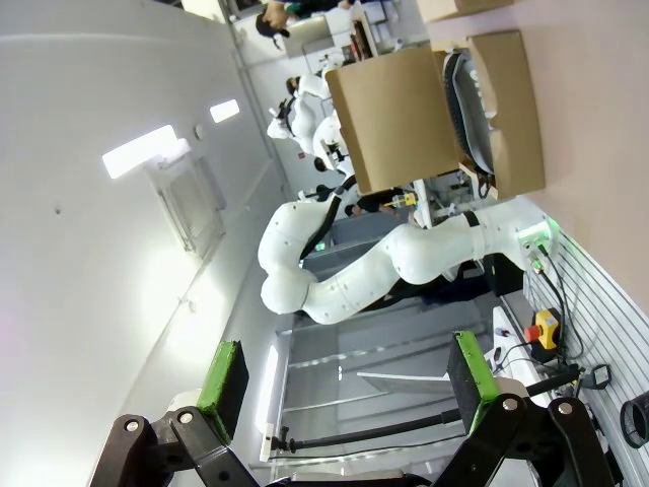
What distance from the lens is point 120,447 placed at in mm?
88

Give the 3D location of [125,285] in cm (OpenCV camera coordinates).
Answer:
(-119.8, 20.2, 200.8)

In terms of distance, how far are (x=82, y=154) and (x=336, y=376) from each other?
3.12 meters

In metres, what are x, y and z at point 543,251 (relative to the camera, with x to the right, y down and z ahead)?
(0.510, -0.002, 0.757)

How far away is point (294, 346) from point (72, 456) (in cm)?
305.2

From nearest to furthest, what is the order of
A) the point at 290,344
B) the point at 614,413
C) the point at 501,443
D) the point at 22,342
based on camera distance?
the point at 501,443 → the point at 614,413 → the point at 22,342 → the point at 290,344

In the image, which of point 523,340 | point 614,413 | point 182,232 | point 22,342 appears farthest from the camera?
point 182,232

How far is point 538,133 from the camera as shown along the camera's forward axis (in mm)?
450

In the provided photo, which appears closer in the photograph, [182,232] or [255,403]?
[182,232]

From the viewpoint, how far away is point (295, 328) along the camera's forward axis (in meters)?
4.40

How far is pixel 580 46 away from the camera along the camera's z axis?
0.28m

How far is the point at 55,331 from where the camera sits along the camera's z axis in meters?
1.42

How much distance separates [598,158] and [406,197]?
2.40 m

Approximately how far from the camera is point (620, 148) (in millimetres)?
277

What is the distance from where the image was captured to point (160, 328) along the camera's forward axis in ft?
7.32

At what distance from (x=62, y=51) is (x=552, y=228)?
8.810ft

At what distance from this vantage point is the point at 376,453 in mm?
2795

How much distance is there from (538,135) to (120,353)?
212.8 cm

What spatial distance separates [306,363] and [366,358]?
0.65 m

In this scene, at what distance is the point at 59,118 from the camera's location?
5.453 feet

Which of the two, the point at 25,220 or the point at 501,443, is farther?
the point at 25,220

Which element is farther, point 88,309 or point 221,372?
point 88,309

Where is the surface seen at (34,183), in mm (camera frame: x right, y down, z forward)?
(-1469, -350, 1449)
